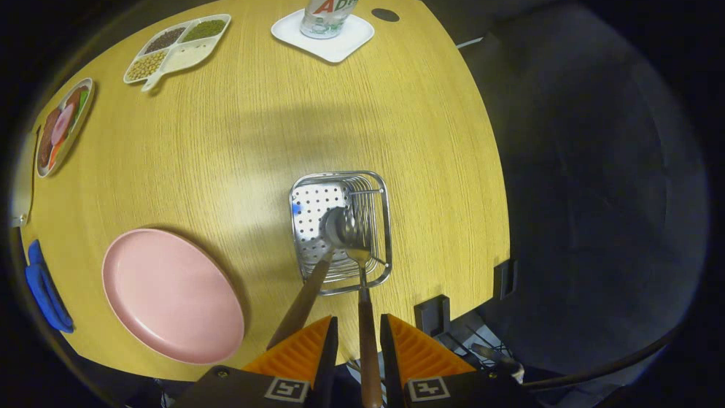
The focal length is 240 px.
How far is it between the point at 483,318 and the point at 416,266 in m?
1.165

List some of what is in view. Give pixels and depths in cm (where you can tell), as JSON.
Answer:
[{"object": "white square coaster", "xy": [350, 45]}, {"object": "spoon", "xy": [334, 225], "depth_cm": 24.6}, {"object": "empty pink plate", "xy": [171, 293], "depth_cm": 20.1}, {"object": "fork", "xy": [366, 333]}, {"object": "wire cutlery holder", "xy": [378, 195]}]

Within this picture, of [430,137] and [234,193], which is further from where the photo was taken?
[430,137]

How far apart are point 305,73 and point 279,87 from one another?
42 mm

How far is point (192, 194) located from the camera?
0.734ft

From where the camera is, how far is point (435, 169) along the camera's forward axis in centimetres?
32.9

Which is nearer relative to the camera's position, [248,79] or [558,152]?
[248,79]

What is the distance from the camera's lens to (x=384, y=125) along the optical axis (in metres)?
0.303

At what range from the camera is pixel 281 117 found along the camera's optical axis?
0.261 m

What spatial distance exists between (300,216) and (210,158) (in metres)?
0.135

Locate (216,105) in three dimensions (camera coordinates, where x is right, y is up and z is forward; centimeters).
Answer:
(-17.9, 14.6, 23.3)

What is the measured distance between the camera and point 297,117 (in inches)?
10.52

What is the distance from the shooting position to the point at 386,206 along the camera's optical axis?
0.199 meters

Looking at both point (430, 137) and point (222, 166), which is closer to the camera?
point (222, 166)

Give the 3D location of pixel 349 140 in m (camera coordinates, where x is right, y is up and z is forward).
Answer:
(-0.016, 0.090, 0.287)

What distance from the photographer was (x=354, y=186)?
0.265 m

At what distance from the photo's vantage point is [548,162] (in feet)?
1.741
